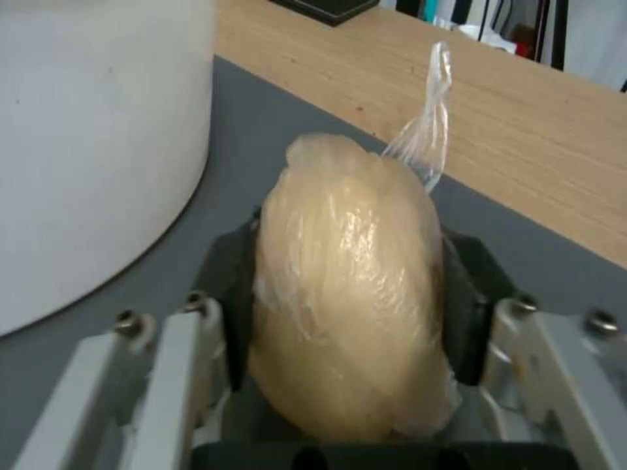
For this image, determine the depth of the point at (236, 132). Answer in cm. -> 19.8 cm
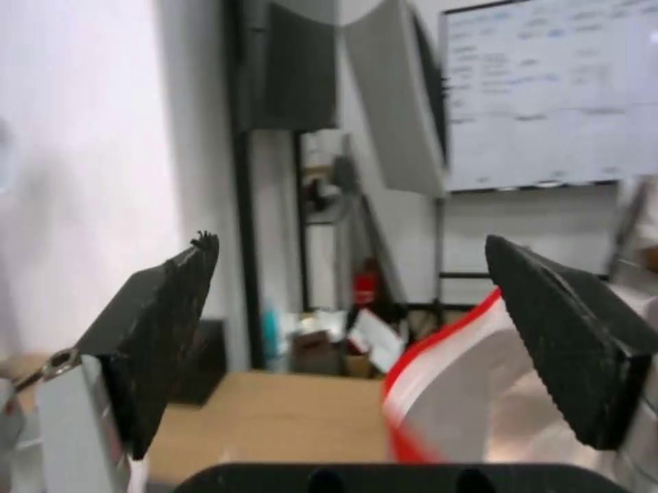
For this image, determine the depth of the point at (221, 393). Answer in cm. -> 70.2 cm
